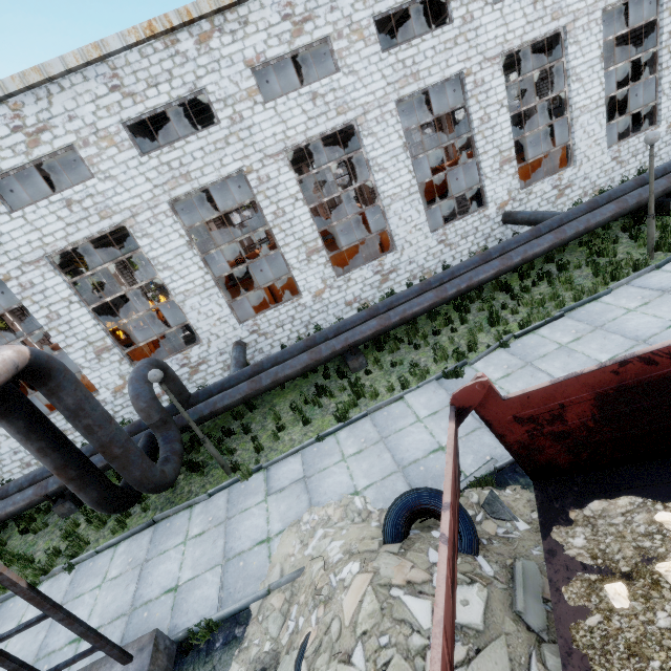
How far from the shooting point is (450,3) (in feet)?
38.4

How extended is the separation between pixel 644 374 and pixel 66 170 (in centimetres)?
2373

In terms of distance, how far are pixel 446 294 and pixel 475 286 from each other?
1.04 m

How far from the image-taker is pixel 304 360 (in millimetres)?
10250

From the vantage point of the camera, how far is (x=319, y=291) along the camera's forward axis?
14164mm

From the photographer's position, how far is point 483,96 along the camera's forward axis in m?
13.0

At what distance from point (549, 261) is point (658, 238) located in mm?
2830

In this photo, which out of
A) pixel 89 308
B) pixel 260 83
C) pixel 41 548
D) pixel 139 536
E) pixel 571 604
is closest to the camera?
pixel 571 604

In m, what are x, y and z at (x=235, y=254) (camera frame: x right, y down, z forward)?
(-8.98, -7.29, 30.09)

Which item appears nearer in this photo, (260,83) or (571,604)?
(571,604)

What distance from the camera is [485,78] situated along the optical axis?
12805 millimetres

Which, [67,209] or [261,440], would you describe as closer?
[261,440]

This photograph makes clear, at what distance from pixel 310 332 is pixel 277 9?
11021 mm

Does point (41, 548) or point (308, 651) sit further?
point (41, 548)

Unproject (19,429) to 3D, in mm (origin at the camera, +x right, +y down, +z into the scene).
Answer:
(-5859, 1739, 6219)

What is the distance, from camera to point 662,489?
3346 mm

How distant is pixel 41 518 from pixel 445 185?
3111 centimetres

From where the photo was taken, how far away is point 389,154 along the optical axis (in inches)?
509

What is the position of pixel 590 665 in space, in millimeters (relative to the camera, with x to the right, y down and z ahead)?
(2099, 2710, 2758)

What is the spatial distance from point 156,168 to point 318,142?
2084cm

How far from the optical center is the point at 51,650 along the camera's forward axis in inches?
257

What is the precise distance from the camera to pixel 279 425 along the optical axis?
32.7ft

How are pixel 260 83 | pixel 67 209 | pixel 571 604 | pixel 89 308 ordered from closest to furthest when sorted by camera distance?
pixel 571 604
pixel 67 209
pixel 89 308
pixel 260 83
